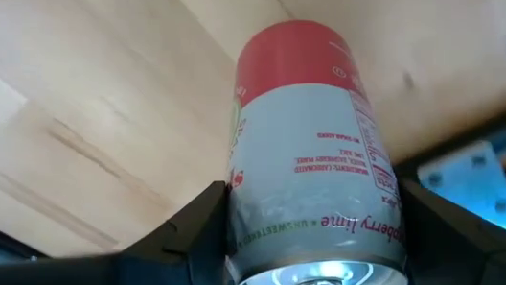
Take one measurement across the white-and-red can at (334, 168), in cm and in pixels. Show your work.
Actual size: about 5.1 cm
Edges: (229, 168), (392, 168)
Size in pixels = 392 - 229 = 163 px
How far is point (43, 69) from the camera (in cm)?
21.1
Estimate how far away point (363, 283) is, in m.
0.088
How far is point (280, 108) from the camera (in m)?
0.100
